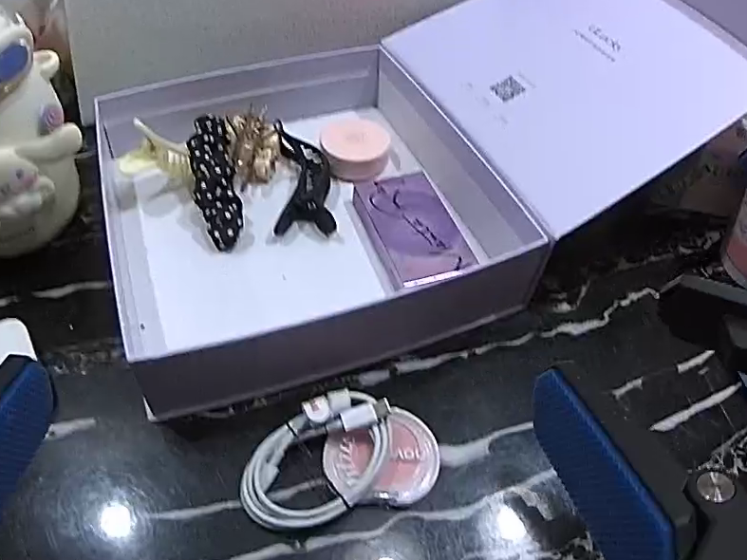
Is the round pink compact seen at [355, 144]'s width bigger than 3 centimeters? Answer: Yes
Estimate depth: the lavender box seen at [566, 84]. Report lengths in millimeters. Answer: 344
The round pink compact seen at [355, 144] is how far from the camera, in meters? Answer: 0.400
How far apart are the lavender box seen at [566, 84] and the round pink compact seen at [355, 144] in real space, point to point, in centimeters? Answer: 15.0
